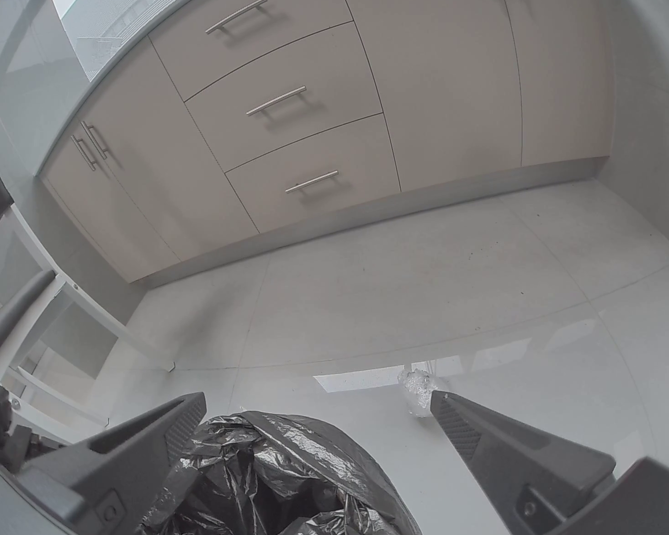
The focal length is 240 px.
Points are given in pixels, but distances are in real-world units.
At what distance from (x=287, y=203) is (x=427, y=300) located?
1.527 ft

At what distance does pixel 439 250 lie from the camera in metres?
0.604

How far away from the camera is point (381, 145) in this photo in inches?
22.32

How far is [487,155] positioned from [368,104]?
35.5 centimetres

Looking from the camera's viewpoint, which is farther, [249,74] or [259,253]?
[259,253]

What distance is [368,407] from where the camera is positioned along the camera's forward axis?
0.376m

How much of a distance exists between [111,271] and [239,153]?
0.886m

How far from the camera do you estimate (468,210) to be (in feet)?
2.266

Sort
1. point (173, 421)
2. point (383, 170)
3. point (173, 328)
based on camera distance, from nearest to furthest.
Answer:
1. point (173, 421)
2. point (383, 170)
3. point (173, 328)

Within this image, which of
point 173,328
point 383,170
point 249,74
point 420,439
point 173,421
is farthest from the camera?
point 173,328

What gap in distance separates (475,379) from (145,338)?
1053 mm

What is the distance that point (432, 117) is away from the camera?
51.2 cm

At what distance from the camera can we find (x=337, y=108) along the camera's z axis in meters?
0.508

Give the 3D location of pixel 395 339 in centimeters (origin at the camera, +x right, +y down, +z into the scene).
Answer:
(12.4, 14.4, 46.0)

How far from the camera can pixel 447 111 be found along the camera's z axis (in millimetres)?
500

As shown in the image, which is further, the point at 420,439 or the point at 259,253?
the point at 259,253

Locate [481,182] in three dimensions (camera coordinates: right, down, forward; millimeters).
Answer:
(469, -270, 669)

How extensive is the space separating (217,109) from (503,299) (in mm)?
796

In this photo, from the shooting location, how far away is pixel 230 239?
0.763m

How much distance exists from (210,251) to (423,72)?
2.972ft

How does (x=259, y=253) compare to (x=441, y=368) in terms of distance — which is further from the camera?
(x=259, y=253)

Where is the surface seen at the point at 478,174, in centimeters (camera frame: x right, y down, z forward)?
(41.5, -26.6, 60.3)

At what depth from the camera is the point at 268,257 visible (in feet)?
2.771
